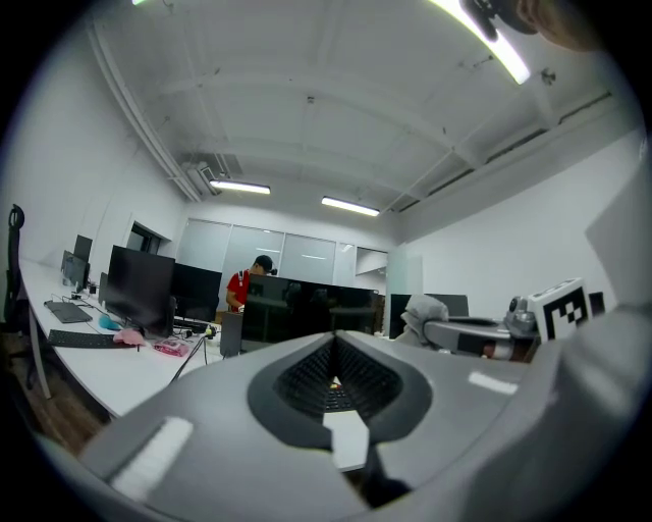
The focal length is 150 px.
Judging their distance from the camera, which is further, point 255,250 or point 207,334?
point 255,250

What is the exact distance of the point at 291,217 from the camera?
3307 mm

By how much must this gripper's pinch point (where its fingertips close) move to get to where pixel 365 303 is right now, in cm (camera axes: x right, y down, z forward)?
(16.6, 16.5, 59.5)

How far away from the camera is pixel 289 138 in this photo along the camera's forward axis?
2202 millimetres

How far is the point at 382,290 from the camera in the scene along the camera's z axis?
3647 mm

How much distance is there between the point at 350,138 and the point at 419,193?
6.445 ft

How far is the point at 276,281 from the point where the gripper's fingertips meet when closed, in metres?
0.57

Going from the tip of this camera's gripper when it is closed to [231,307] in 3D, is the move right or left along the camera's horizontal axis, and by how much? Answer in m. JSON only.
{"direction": "left", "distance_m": 1.030}

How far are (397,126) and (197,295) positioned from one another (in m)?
3.03

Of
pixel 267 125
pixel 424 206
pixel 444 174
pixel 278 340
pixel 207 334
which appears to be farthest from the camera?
pixel 424 206

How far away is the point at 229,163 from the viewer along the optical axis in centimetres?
276.9

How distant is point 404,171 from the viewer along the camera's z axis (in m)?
2.68

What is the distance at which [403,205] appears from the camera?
3.75 meters

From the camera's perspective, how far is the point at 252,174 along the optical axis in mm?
3182

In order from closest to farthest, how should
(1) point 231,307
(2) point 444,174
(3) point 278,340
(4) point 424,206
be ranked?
1. (3) point 278,340
2. (1) point 231,307
3. (2) point 444,174
4. (4) point 424,206

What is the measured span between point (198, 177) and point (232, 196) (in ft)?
2.84

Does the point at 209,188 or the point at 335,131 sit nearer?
the point at 335,131

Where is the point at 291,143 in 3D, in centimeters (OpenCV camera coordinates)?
(-65.6, -203.6, 231.9)

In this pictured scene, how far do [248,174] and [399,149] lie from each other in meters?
3.33

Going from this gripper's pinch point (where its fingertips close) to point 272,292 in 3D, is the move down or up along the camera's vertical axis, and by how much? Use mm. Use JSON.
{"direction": "down", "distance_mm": 93}

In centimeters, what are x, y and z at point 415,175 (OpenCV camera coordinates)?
(179.7, -170.5, 272.9)

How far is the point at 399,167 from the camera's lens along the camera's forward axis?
2605 mm

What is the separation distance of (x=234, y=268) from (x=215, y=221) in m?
1.16

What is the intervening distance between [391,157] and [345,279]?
2.62 metres

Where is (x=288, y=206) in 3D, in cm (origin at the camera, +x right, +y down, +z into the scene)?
(-91.0, -116.8, 333.6)

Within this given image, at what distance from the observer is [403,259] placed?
3026 mm
